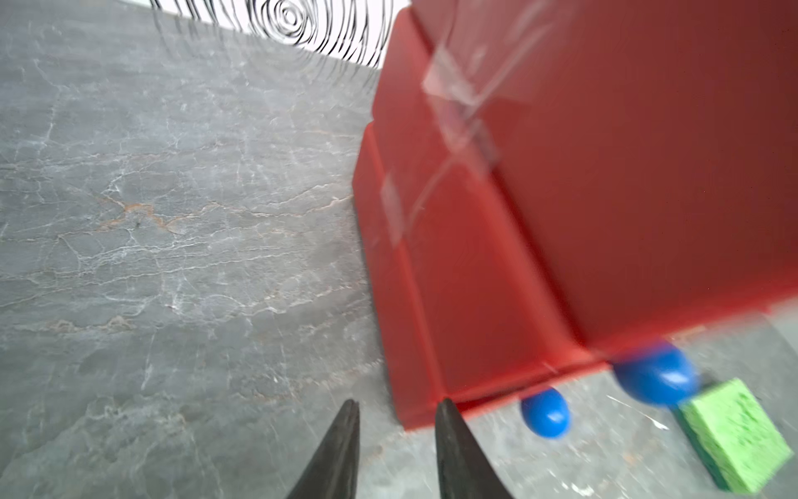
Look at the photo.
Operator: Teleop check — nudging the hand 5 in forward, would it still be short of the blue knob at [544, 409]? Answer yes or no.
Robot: no
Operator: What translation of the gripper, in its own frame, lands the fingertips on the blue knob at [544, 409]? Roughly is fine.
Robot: You'd move 10 cm to the right, 8 cm down and 6 cm forward.
